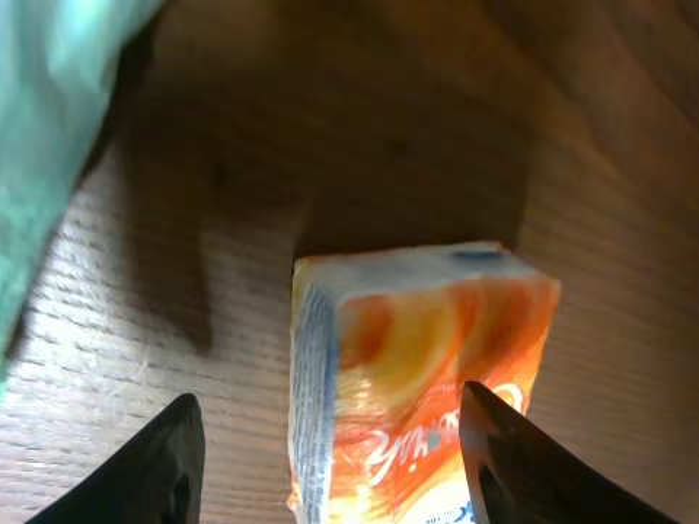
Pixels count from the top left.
Is the spot at (108, 390) more than 5.2 centimeters from where the picture was taken?
Answer:
yes
what depth is the spot at (191, 320) at
Answer in centimeters.
Answer:
10.3 centimeters
depth from camera for the spot at (206, 360)
Answer in centimeters.
Answer:
10.8 centimeters
Report the depth value at the spot at (9, 86). Answer in centimeters.
Answer:
5.2 centimeters
distance from camera to the spot at (377, 440)? Answer in centimeters.
Answer:
9.5 centimeters
